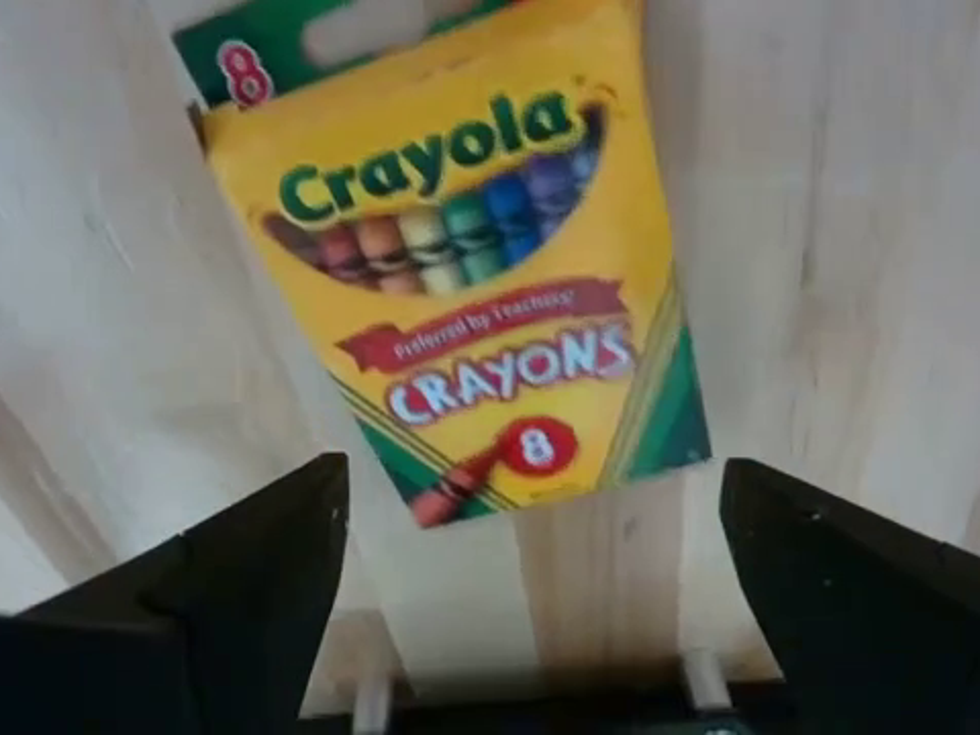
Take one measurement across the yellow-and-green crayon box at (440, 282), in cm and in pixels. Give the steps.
True size: about 7.1 cm
Edges: (300, 324), (664, 216)
Apparent size = sqrt((664 - 300)^2 + (324 - 216)^2) = 380 px
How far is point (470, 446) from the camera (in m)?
0.145
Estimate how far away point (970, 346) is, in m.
0.142
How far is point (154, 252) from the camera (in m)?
0.130
